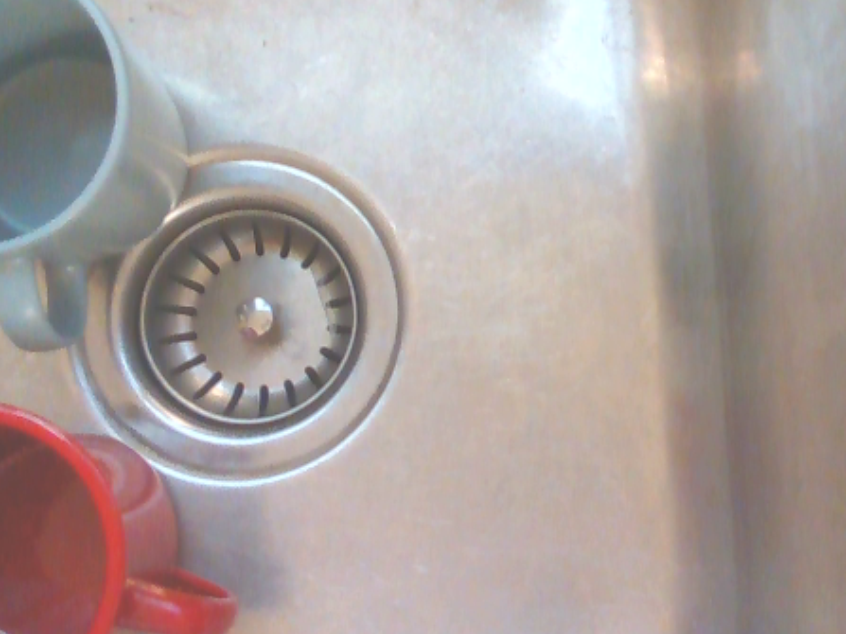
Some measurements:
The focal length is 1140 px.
<question>At what distance from the camera does the drain seen at (x=250, y=298) appear? No need to be exact.</question>
<answer>389 millimeters</answer>
<question>The drain seen at (x=250, y=298) width? No need to be exact.</question>
<answer>72 millimeters</answer>
